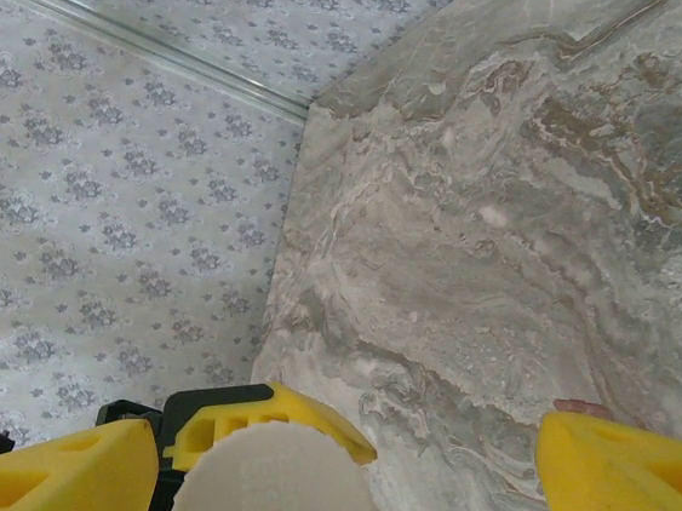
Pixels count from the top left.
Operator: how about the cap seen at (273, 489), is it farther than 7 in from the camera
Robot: no
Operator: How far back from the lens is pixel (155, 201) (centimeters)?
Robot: It's roughly 72.0 cm from the lens.
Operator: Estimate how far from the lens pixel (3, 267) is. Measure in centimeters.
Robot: Somewhere near 61.6 cm.
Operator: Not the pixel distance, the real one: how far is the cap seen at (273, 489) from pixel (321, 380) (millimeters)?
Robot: Straight line: 464 mm.
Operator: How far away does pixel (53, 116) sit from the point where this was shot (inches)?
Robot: It's 25.8 in away.
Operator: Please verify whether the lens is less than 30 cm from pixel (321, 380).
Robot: no
